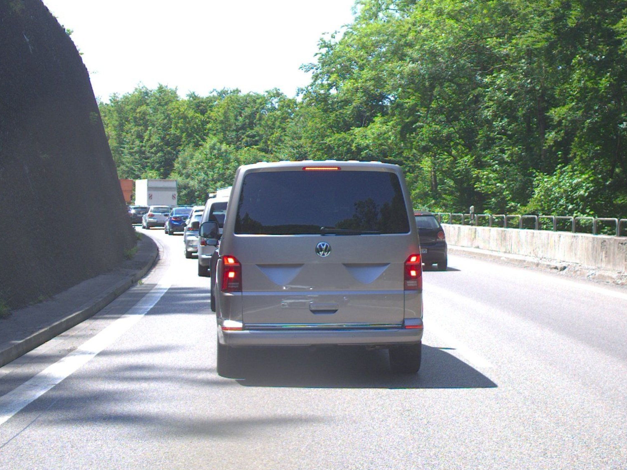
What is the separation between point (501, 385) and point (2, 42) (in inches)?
572

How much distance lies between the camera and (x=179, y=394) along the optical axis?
11.5 meters

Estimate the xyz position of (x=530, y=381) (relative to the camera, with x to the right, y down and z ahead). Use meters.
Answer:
(1.93, 1.30, 12.68)

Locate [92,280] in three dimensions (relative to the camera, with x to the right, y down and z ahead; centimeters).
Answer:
(-412, 84, 2661)

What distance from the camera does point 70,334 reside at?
56.6ft

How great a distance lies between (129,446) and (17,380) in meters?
3.65

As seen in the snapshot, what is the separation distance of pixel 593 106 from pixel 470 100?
2611 cm

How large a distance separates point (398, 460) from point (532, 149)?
48849 mm

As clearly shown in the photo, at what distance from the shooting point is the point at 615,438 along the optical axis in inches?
380

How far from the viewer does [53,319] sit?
58.7 ft

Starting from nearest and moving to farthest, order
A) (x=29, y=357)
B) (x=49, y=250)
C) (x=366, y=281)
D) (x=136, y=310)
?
(x=366, y=281)
(x=29, y=357)
(x=136, y=310)
(x=49, y=250)

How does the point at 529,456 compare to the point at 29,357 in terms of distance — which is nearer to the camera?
the point at 529,456

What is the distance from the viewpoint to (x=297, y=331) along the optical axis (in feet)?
39.2

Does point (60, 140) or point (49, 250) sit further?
point (60, 140)

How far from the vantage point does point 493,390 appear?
11965 millimetres

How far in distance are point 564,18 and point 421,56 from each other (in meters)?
26.4

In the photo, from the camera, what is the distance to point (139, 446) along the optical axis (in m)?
9.14

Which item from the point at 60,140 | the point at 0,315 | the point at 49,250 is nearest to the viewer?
the point at 0,315

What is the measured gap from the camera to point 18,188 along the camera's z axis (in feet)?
70.5

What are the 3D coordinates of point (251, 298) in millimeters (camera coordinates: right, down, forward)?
(-520, 526, 11924)

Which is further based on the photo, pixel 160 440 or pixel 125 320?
pixel 125 320

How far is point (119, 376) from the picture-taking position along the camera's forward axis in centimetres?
1280

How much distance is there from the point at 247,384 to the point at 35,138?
13599 mm
